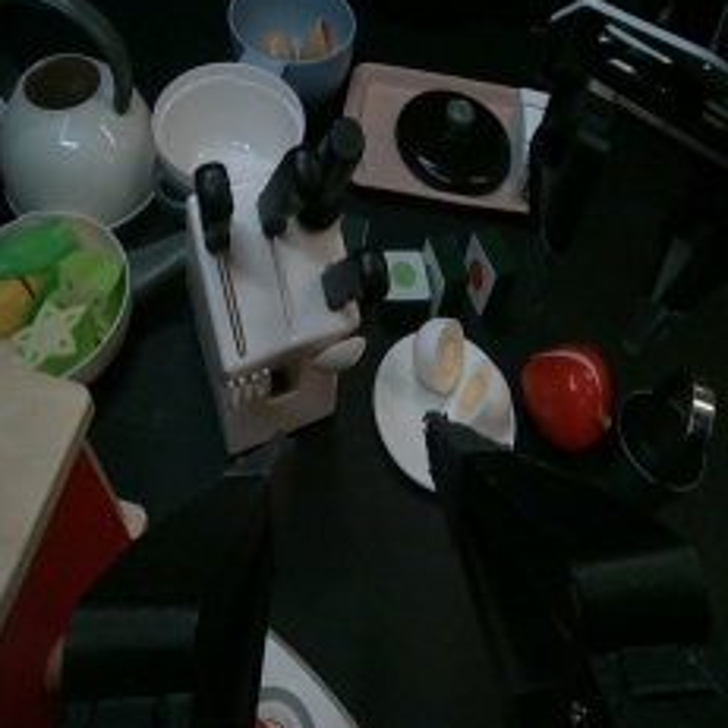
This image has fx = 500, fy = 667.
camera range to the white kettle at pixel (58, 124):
362 millimetres
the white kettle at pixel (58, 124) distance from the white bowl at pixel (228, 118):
144 millimetres
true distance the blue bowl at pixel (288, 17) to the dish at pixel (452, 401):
400 millimetres
